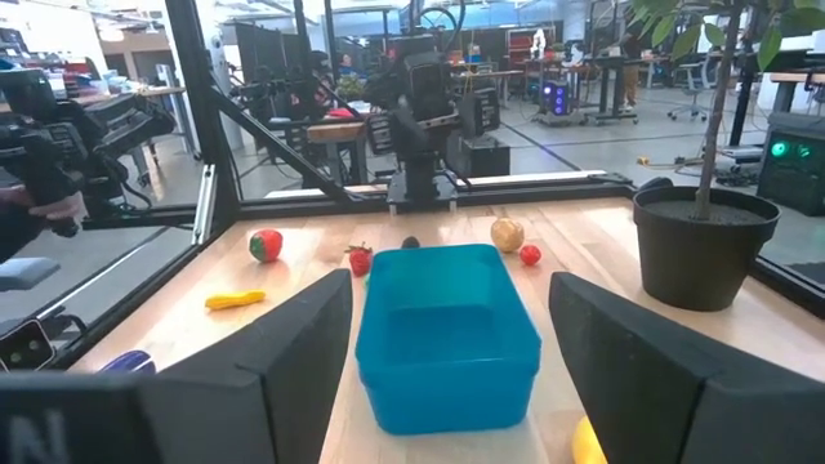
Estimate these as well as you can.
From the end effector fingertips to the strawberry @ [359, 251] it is 17.3 inches.
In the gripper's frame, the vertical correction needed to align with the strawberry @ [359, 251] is 6.3 inches down.
